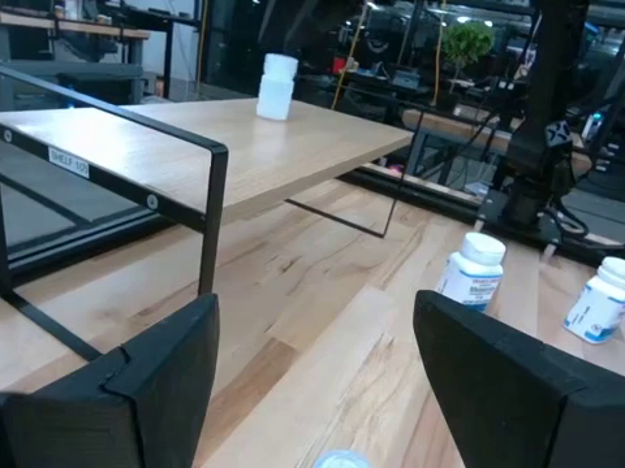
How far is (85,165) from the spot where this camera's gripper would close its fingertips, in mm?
184

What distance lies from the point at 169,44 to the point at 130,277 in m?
3.613

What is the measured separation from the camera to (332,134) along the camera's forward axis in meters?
0.430

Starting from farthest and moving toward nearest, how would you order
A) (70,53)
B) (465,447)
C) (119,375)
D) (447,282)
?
(70,53), (447,282), (465,447), (119,375)

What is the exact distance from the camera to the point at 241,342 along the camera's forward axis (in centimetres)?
34.2

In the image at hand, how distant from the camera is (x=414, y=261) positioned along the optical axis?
551 millimetres

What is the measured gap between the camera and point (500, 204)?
760mm

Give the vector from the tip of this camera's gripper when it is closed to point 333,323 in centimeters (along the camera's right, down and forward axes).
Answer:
(1.8, 6.3, 28.4)

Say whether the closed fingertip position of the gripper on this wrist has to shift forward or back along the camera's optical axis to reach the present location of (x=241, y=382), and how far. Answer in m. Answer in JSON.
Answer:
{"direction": "forward", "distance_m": 0.193}

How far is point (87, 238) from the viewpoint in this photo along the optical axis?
399 mm

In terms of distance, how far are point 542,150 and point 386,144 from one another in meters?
0.322

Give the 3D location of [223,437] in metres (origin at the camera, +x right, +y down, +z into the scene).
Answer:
(-0.056, 0.128, 0.259)

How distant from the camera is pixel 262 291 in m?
0.414

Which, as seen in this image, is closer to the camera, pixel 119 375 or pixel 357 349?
pixel 119 375

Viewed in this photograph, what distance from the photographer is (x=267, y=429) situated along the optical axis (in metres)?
0.272

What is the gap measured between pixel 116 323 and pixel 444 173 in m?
2.712

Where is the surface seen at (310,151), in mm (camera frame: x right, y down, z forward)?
(-2, -68, 352)

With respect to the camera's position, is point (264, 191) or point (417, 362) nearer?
point (264, 191)

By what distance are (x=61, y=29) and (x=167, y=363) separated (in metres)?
3.452

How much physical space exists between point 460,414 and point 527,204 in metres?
0.684

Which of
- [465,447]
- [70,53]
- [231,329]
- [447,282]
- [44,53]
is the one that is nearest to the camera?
[465,447]

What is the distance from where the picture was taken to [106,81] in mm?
3081

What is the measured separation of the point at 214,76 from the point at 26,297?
3.797 metres

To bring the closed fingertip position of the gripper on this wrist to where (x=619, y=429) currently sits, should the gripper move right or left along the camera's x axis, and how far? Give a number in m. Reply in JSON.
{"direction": "right", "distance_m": 0.035}

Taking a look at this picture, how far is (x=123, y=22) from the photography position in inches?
122.08

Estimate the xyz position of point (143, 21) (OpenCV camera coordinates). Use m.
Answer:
(-1.353, -1.706, 3.274)

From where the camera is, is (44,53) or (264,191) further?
(44,53)
